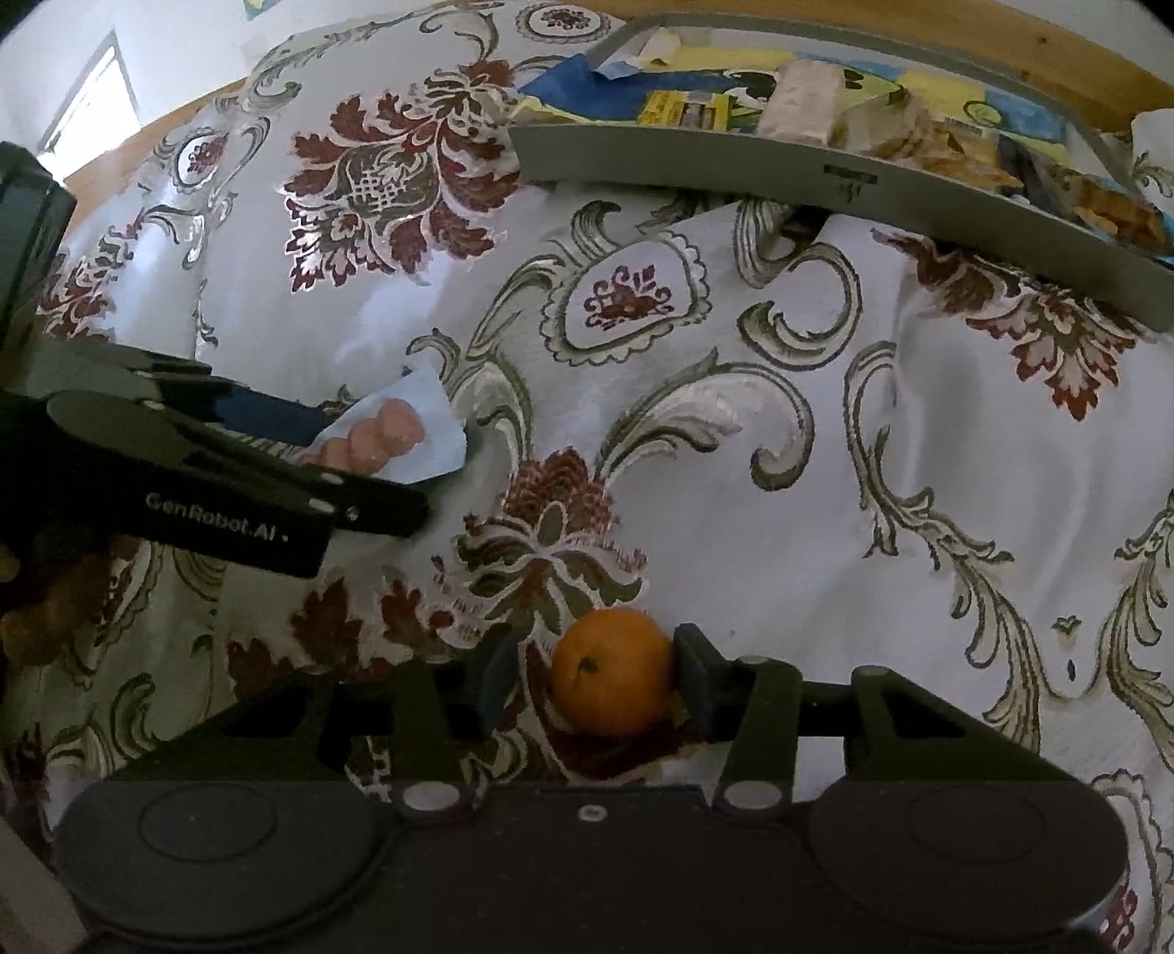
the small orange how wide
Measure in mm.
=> around 31 mm
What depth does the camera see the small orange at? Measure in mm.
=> around 128 mm
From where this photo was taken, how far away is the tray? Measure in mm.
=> around 197 mm
